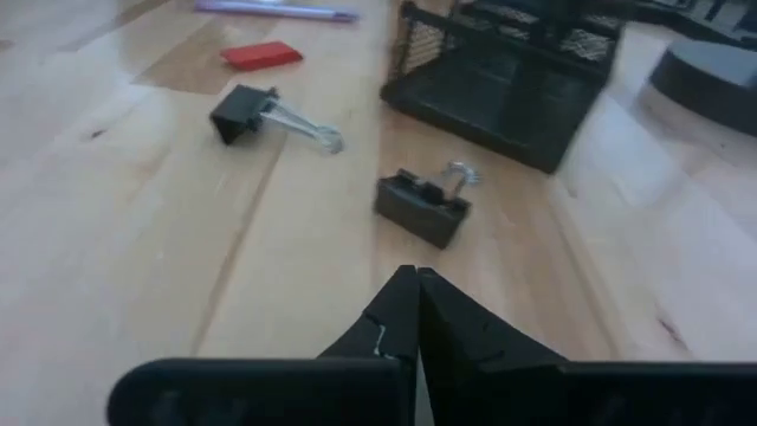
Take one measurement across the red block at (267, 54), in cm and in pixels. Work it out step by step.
Real size: about 4.8 cm
Edge pixels: (225, 61), (298, 50)
Size in the image = sqrt((298 - 225)^2 + (61 - 50)^2) = 74 px
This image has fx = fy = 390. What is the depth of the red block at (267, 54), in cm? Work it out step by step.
Depth = focal length * real size / size in the image = 390 * 4.8 / 74 = 25.3 cm
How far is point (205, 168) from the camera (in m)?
0.155
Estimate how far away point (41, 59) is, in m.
0.203
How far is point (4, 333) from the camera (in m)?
0.096
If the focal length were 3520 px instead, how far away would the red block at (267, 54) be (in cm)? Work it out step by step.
Depth = focal length * real size / size in the image = 3520 * 4.8 / 74 = 228.3 cm
